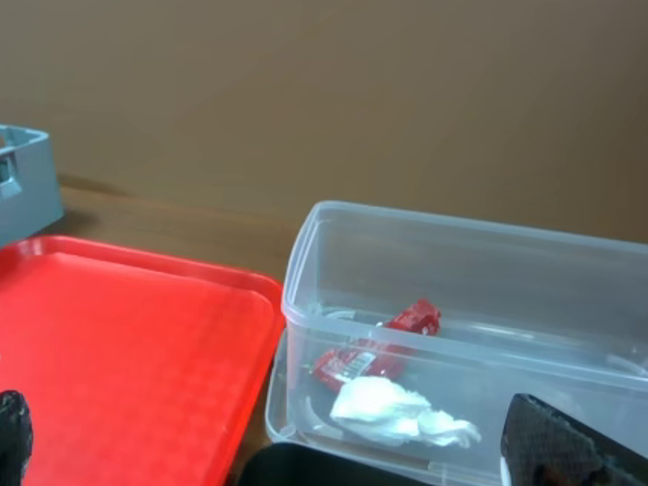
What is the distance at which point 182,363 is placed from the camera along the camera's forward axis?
0.367m

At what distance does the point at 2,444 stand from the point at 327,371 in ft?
0.749

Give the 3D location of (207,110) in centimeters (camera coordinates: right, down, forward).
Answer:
(-14.6, -16.5, 59.8)

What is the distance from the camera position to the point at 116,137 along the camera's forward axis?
62.9cm

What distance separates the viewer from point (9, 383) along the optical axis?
12.78 inches

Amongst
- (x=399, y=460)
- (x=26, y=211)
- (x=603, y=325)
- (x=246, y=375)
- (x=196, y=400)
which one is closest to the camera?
(x=399, y=460)

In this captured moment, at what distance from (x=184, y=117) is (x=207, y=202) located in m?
0.116

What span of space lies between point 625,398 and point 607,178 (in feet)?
1.224

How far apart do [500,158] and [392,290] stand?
0.755ft

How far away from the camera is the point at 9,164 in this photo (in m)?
0.485

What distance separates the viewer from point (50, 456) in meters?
0.280

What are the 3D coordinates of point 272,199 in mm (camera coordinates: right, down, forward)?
(-69, -56, 637)

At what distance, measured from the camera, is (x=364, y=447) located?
1.040ft

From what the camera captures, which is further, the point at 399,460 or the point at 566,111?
the point at 566,111

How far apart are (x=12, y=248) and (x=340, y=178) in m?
0.375

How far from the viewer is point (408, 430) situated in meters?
0.305

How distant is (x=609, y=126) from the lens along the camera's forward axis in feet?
1.800

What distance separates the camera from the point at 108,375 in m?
0.345

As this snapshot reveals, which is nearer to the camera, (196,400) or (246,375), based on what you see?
(196,400)

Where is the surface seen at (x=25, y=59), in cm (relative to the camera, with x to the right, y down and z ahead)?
(-39.3, -24.1, 60.0)

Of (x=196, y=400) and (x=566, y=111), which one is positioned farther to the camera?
(x=566, y=111)

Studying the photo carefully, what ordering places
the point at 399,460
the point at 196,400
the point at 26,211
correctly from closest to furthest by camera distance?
the point at 399,460, the point at 196,400, the point at 26,211

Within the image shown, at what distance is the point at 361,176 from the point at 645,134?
0.295 metres
